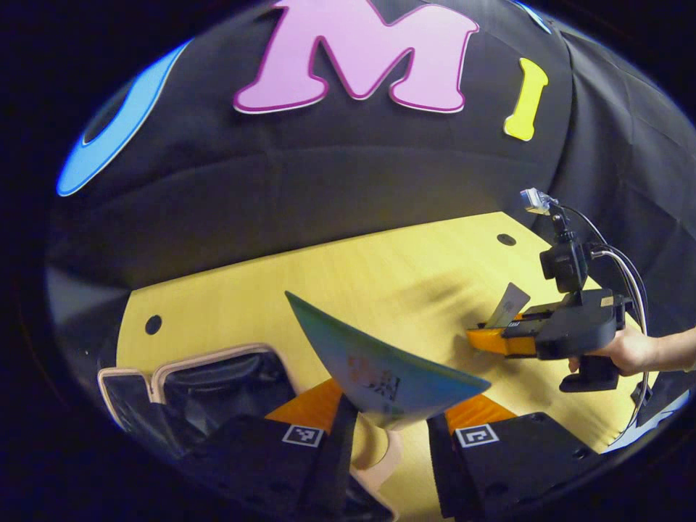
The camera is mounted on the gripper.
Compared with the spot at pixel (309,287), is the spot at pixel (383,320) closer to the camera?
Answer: Yes.
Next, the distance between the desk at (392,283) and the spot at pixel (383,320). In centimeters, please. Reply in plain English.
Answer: The distance from the desk at (392,283) to the spot at pixel (383,320) is 9.7cm.
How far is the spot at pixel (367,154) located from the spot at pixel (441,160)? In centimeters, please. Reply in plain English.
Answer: distance from the spot at pixel (367,154) to the spot at pixel (441,160) is roughly 16.0cm
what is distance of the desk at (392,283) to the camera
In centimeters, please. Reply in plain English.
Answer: The distance from the camera to the desk at (392,283) is 44.5cm.
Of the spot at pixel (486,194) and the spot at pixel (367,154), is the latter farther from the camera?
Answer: No.
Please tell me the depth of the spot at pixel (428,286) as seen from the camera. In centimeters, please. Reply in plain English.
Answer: In camera coordinates, the spot at pixel (428,286) has a depth of 43.5cm.
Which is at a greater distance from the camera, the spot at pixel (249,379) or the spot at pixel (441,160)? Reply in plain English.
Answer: Ranking the spot at pixel (249,379) and the spot at pixel (441,160) by depth, the farther comes out as the spot at pixel (441,160).
